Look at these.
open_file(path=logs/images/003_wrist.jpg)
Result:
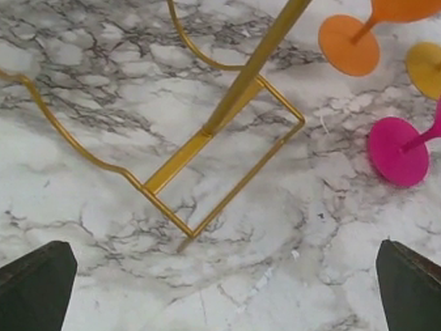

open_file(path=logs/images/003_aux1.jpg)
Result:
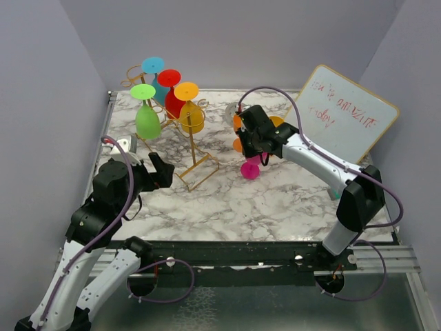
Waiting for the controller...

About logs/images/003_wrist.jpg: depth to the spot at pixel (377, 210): 49.7 centimeters
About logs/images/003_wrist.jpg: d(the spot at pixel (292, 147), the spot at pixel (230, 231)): 10.6 centimeters
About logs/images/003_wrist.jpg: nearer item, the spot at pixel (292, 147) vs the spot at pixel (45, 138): the spot at pixel (45, 138)
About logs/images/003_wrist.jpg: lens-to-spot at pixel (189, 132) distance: 46.2 centimeters
